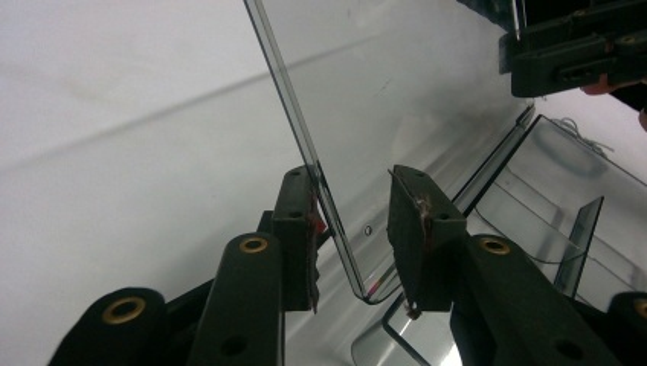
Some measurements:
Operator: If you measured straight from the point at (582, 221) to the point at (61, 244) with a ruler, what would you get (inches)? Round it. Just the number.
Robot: 11
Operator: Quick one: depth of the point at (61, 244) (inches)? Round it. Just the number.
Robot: 5
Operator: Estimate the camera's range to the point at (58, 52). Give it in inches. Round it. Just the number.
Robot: 8
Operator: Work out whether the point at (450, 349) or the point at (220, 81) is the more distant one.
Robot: point at (220, 81)
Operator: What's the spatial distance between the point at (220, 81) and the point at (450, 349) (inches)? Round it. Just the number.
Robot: 8
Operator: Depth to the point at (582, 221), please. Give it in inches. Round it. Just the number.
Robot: 8
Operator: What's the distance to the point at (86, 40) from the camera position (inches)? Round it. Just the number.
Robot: 8
